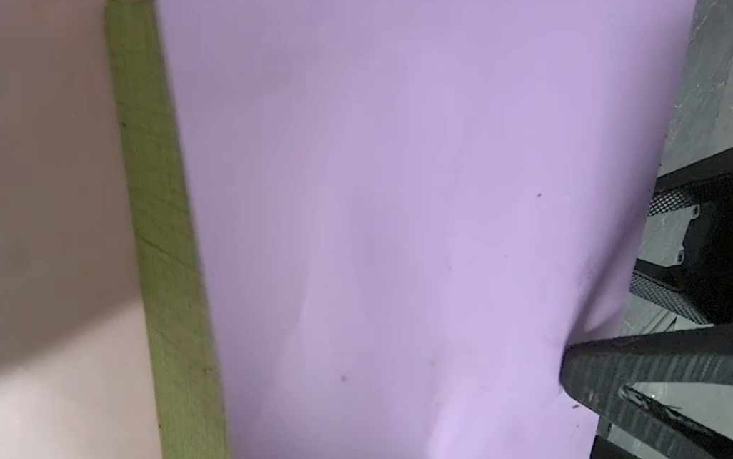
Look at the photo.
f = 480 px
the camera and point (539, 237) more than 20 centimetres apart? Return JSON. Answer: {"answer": false}
